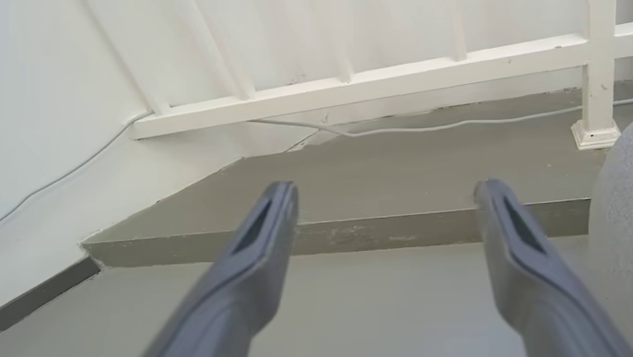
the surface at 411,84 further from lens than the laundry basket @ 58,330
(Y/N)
I can't see the laundry basket here.
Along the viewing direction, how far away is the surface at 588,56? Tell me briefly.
62.2 cm, roughly.
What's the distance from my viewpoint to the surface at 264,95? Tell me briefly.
Around 83.1 cm.
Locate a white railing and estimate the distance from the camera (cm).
602,12, 58.2 cm
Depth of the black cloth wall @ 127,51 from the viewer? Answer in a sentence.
I don't see the black cloth wall anywhere in the frame.
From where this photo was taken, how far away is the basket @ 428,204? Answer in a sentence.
I can't see the basket here.
